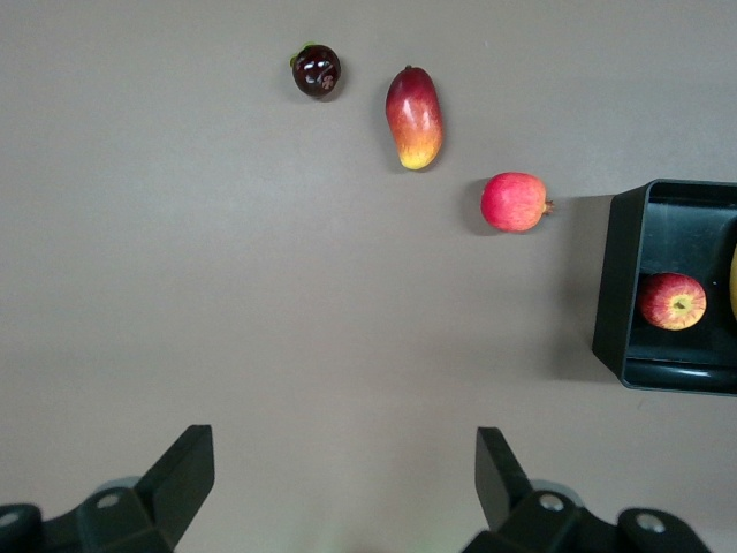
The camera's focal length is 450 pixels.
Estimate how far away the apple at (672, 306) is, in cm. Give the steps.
Physical span ≈ 7.2 cm
Endpoints: (672, 273), (672, 331)
Span in pixels = 331 - 273 = 58 px
Depth = focal length · physical span / span in pixels = 450 · 7.2 / 58 = 55.9 cm
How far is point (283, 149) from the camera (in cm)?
60.8
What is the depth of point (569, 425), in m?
0.64
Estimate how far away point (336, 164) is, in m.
0.61
